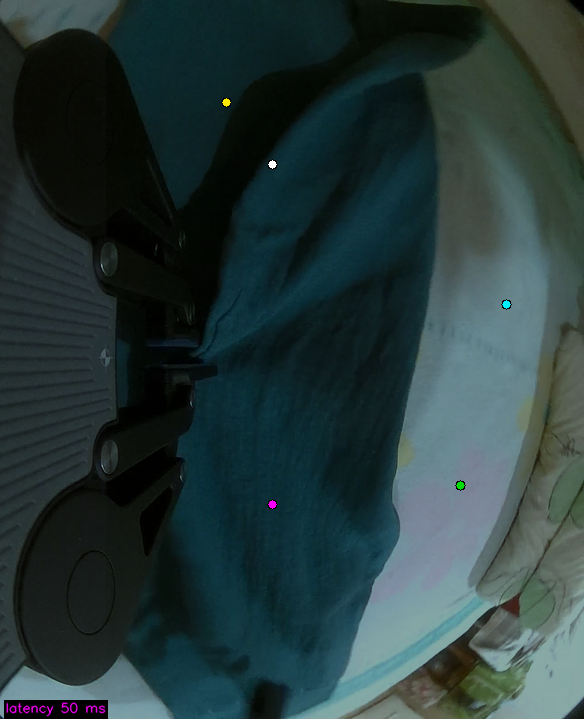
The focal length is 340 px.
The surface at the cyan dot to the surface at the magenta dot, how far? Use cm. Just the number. 32.1
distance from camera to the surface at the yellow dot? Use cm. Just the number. 13.1
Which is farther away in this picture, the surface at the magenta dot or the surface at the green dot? surface at the green dot
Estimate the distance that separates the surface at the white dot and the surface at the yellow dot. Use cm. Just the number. 4.7
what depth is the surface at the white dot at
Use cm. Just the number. 13.2
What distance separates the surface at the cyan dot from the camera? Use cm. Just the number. 30.7
